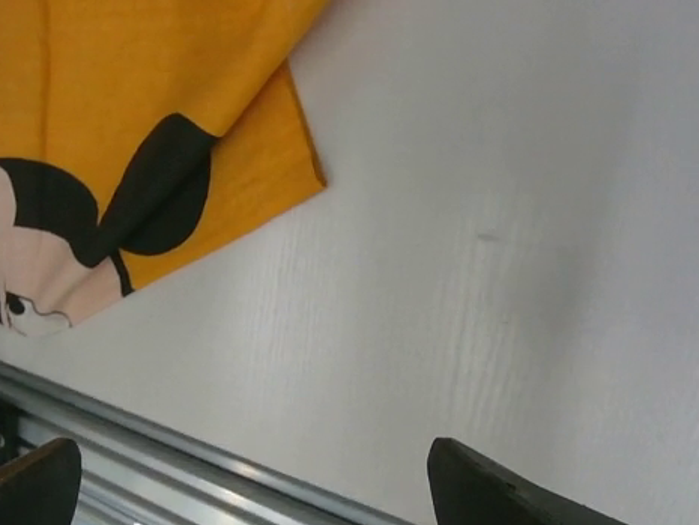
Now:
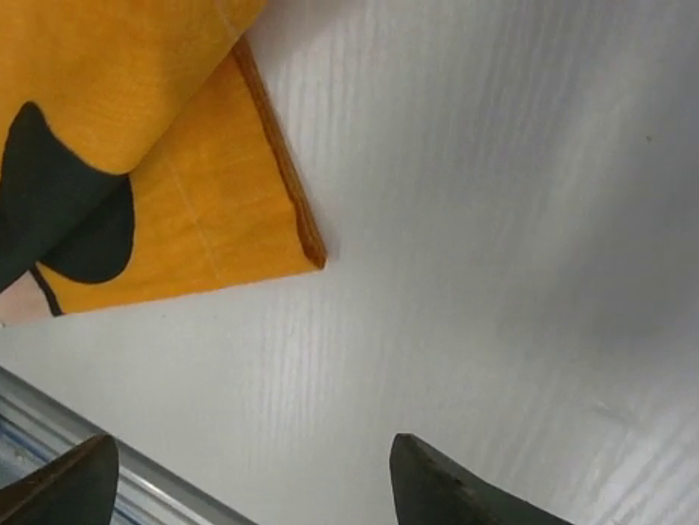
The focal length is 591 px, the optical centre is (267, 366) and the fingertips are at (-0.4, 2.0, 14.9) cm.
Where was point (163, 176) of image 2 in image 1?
[232, 155]
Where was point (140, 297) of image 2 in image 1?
[201, 252]
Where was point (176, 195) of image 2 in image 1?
[239, 165]
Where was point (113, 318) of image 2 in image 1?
[166, 288]
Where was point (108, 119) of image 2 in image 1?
[223, 91]
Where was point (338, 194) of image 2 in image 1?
[336, 141]
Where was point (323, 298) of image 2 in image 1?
[323, 216]
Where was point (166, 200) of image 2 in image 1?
[231, 171]
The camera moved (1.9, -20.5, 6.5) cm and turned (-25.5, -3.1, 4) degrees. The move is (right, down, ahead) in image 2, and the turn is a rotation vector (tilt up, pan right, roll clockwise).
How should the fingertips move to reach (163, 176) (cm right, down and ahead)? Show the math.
Same point in image 1: (232, 155)
Lens distortion: small
Corrected for the turn = (232, 155) rotated by (25.5, 3.1, -4) degrees = (227, -223)
Disparity in y = -223 - 176 = -399 px
Pixels from centre = -223 - 366 = -589 px
Depth = (focal length * move down - pixels from centre * move ahead) / disparity = (591 * (-20.5) - (-589) * 6.5) / (-399) = (-12115.5 - (-3828.5)) / (-399) = -8287 / (-399) = 20.8 cm
Right of the camera = (x - centre x) * depth / focal length = (163 - 267) * 20.8 / 591 = -3.7 cm
Down from the camera = (y - centre y) * depth / focal length = (176 - 366) * 20.8 / 591 = -6.7 cm
Offset = (right, down, depth) - fingertips = (-3.7, -6.7, 20.8) - (-0.4, 2.0, 14.9) = (-3.3, -8.7, 5.9) cm
Is that point where the fingertips would close? no
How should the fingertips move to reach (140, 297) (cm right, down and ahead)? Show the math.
Same point in image 1: (201, 252)
Lens distortion: small
Corrected for the turn = (201, 252) rotated by (25.5, 3.1, -4) degrees = (203, -63)
Disparity in y = -63 - 297 = -360 px
Pixels from centre = -63 - 366 = -429 px
Depth = (focal length * move down - pixels from centre * move ahead) / disparity = (591 * (-20.5) - (-429) * 6.5) / (-360) = (-12115.5 - (-2788.5)) / (-360) = -9327 / (-360) = 25.9 cm
Right of the camera = (x - centre x) * depth / focal length = (140 - 267) * 25.9 / 591 = -5.6 cm
Down from the camera = (y - centre y) * depth / focal length = (297 - 366) * 25.9 / 591 = -3.0 cm
Offset = (right, down, depth) - fingertips = (-5.6, -3.0, 25.9) - (-0.4, 2.0, 14.9) = (-5.2, -5.0, 11.0) cm
Is that point where the fingertips would close? no
